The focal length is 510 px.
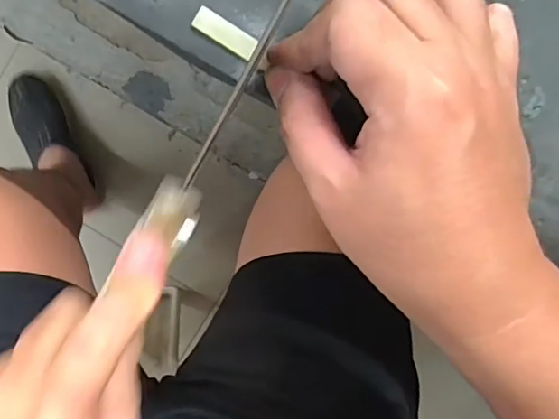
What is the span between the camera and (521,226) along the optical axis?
0.234 metres

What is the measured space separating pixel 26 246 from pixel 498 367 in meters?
0.359

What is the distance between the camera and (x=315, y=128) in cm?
23.3

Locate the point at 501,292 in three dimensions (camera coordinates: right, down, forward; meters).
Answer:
(0.084, 0.034, 0.223)

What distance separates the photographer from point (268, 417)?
0.408m

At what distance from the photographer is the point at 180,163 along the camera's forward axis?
0.995 meters

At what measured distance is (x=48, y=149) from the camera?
853mm

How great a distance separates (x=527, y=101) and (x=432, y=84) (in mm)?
103

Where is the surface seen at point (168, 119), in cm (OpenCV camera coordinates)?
(-22.3, -17.4, 98.3)

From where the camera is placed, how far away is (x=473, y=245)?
212mm

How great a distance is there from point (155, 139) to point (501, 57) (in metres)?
0.829

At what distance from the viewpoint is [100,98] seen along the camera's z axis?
0.966 meters

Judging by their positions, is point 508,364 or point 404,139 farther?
point 508,364

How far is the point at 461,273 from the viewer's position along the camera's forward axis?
8.38 inches

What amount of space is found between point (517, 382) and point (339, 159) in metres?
0.119

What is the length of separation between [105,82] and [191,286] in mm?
438

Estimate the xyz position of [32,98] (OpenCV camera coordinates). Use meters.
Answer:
(-0.458, -0.205, 0.883)

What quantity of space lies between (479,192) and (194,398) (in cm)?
31.7

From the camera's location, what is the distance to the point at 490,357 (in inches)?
9.14
